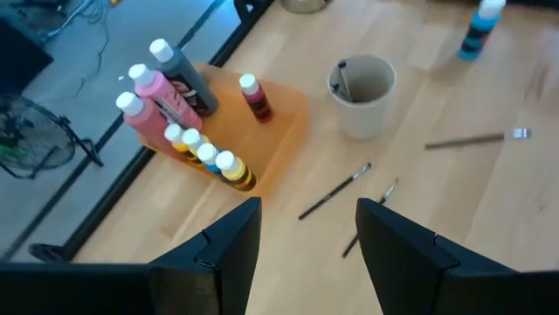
What's the approach distance from the fingertips to the cup seen at (365, 68)?
317 mm
What's the approach distance from the fingertips to the magenta paint bottle seen at (154, 87)?
340 mm
What's the approach distance from the fingertips to the translucent orange tray seen at (265, 143)?
385 mm
How should I move — left/right, up/down — so the gripper aims at the cup seen at (365, 68)?
105 mm to the right, 41 mm up
